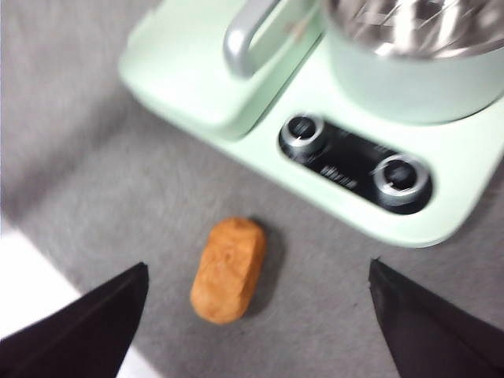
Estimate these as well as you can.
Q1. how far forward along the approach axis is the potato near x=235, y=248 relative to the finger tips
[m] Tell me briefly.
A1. Something like 0.157m.

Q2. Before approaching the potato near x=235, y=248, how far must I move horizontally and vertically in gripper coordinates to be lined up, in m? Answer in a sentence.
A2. Shift 0.020m left and 0.084m down.

